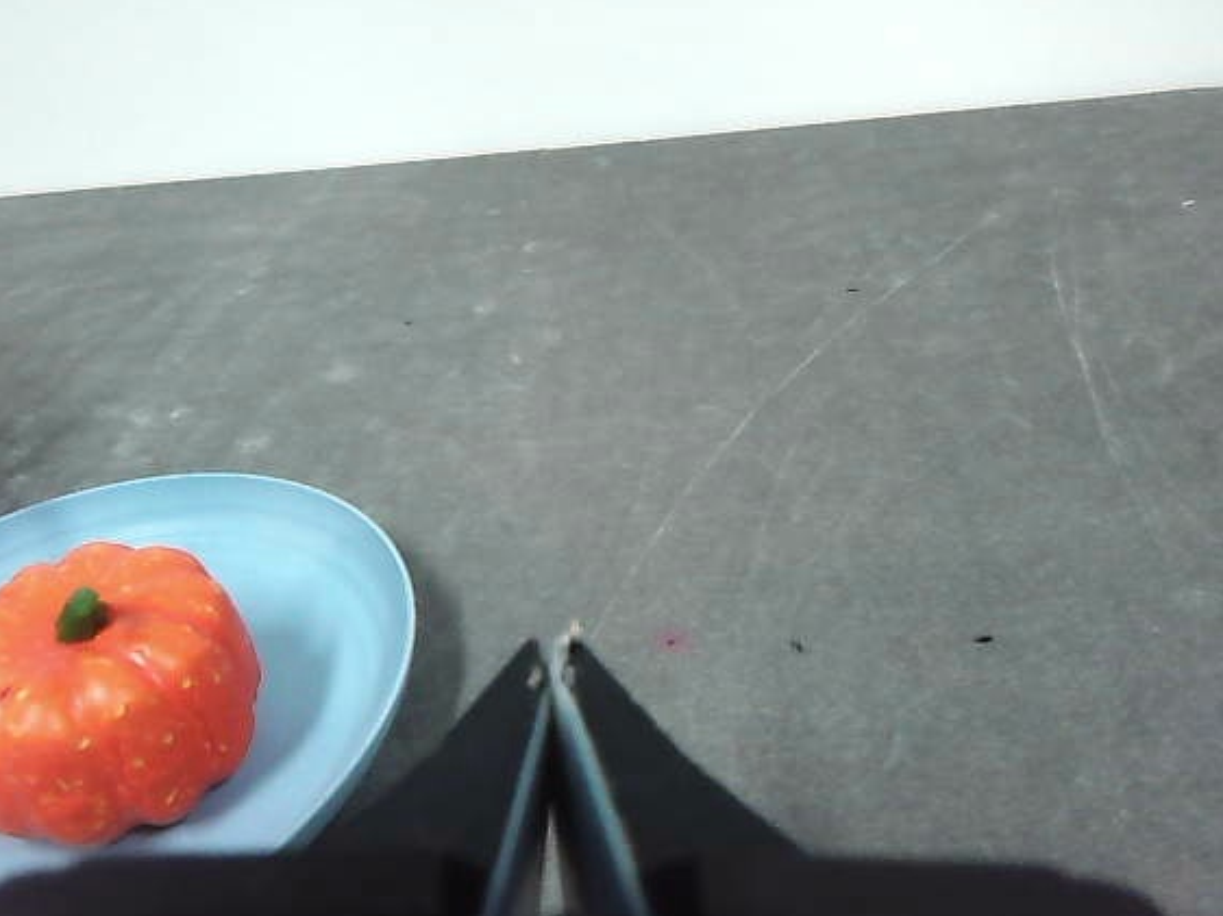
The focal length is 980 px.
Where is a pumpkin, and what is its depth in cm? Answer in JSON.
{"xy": [90, 690], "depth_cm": 23.3}
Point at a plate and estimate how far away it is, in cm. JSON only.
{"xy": [329, 588], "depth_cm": 32.9}
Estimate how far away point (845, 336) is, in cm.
44.8
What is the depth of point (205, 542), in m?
0.35
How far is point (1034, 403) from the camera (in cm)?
38.6
